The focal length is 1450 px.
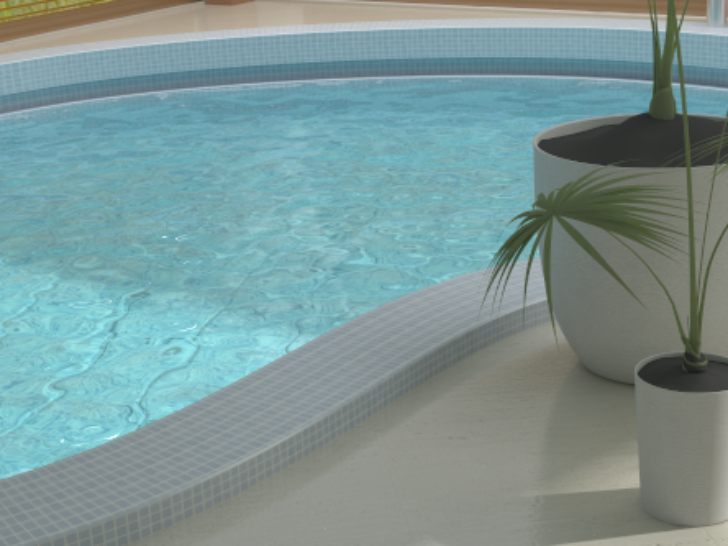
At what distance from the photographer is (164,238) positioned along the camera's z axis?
255 inches

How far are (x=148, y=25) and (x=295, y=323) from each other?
6288 millimetres

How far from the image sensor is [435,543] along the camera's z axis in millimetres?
3218

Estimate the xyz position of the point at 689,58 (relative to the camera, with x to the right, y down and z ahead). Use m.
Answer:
(1.99, -1.32, 9.07)

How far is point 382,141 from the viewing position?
26.6 ft

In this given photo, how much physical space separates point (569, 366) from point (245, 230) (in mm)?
2672

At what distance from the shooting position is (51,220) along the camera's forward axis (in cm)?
686

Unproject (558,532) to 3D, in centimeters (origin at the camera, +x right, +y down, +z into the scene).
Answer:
(43, 57, 325)

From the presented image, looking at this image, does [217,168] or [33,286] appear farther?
[217,168]

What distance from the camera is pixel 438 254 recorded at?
6.08 metres

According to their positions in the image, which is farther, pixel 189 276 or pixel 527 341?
pixel 189 276

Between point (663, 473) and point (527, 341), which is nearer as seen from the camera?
point (663, 473)

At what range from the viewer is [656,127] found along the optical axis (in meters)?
3.89

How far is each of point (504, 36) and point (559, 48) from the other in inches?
14.9

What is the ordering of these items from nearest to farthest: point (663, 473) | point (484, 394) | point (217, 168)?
1. point (663, 473)
2. point (484, 394)
3. point (217, 168)

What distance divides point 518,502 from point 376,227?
322cm

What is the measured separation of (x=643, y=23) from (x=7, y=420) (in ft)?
19.7

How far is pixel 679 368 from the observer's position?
128 inches

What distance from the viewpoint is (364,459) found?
364 cm

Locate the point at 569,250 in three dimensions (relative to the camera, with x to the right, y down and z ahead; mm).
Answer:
(541, -60, 3882)

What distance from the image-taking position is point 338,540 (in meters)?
3.25

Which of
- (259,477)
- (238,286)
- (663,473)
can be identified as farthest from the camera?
(238,286)

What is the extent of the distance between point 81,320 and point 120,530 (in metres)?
2.34
